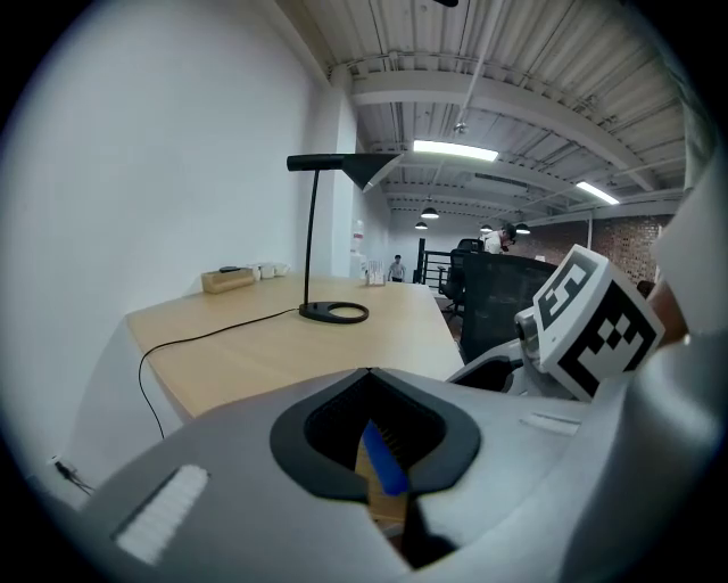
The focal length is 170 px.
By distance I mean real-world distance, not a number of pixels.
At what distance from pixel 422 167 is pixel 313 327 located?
169.29 inches

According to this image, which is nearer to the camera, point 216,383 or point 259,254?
point 216,383

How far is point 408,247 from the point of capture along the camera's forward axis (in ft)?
15.294

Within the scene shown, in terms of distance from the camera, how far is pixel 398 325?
0.448m

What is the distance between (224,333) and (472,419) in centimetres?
45.9

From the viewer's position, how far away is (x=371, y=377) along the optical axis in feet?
0.319

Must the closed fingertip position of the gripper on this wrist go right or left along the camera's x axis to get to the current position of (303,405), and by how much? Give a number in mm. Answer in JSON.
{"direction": "left", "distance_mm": 35}

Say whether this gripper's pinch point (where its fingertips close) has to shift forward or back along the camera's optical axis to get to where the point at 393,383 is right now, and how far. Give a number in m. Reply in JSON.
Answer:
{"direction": "back", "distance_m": 0.025}

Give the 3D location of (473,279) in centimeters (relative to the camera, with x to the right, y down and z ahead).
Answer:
(41.6, -2.4, 58.9)

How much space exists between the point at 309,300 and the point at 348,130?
1.791 meters

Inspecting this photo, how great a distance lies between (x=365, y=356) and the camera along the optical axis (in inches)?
11.88

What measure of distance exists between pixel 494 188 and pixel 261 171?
4592mm

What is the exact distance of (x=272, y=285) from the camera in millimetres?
795

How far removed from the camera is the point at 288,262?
1252 mm

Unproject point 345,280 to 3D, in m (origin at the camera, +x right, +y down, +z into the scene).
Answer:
(-0.111, -0.031, 0.989)

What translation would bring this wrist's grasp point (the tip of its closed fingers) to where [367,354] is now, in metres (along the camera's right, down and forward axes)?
(-0.001, 0.076, 0.198)

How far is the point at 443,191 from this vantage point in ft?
13.229

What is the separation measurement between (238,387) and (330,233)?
4.368 ft

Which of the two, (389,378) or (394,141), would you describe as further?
(394,141)

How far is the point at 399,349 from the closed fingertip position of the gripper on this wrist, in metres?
0.243

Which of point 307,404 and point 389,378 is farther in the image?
point 389,378

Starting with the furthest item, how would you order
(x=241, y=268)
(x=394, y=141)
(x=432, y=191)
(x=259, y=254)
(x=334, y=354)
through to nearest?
(x=432, y=191) > (x=394, y=141) > (x=259, y=254) > (x=241, y=268) > (x=334, y=354)

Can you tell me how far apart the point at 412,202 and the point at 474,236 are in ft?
6.690

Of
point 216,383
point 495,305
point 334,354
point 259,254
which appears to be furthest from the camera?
point 259,254

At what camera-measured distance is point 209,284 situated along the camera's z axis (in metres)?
0.589

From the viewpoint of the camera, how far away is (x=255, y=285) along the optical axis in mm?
774

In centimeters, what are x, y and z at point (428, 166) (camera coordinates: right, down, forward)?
(130.5, -243.4, 298.0)
